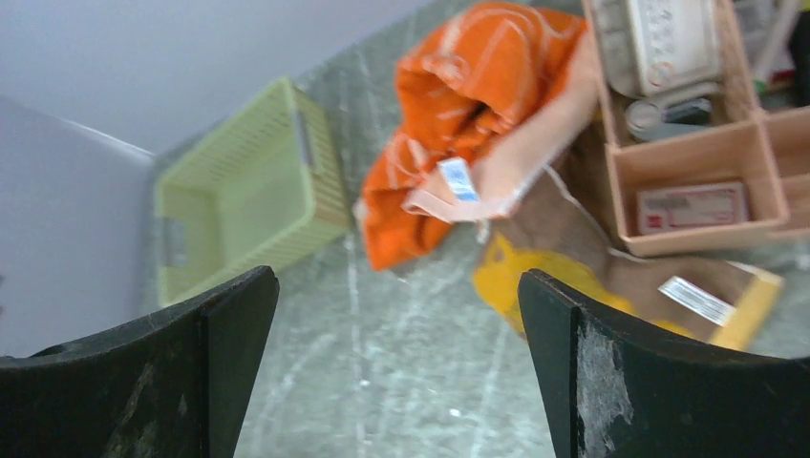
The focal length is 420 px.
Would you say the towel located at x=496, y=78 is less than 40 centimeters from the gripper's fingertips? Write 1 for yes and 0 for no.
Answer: 1
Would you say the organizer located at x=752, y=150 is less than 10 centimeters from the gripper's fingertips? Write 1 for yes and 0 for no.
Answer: 0
